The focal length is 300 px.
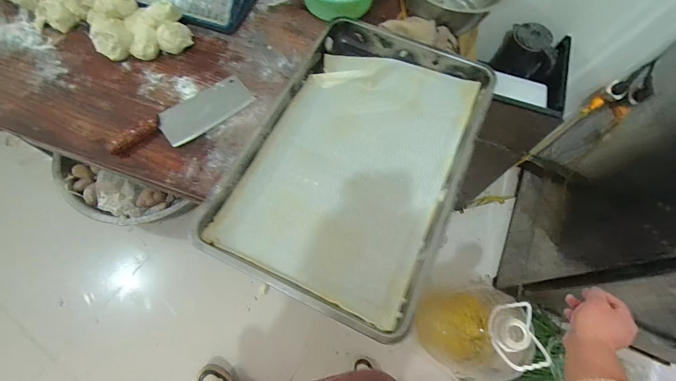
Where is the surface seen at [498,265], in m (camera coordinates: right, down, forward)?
(0.655, 0.304, 1.224)

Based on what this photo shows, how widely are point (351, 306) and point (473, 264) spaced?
945mm

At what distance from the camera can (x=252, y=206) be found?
54.0cm

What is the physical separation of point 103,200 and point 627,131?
1.758 meters

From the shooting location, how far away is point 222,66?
663 millimetres

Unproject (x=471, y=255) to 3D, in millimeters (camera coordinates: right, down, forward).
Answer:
(559, 271, 1261)

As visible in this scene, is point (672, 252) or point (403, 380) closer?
point (672, 252)

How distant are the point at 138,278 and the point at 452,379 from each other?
48.67 inches

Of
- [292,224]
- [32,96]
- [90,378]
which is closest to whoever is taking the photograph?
[292,224]

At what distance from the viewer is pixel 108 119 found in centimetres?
59.6

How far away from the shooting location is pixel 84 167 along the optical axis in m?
1.088

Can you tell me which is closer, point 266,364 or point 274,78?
point 274,78

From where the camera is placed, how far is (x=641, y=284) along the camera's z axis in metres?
0.642

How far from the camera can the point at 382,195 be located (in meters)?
0.565

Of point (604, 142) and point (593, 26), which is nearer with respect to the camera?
point (593, 26)

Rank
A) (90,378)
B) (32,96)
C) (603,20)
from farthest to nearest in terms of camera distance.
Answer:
(90,378) > (603,20) > (32,96)

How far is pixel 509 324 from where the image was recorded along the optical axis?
76.0 cm

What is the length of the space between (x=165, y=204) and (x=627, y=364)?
1.723 metres

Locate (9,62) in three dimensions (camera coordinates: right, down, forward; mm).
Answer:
(-684, -267, 621)

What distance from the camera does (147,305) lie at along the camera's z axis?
113.2cm

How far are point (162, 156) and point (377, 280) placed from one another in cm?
46.4

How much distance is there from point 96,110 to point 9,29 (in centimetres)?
29.5

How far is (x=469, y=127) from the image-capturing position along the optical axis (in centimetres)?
58.5
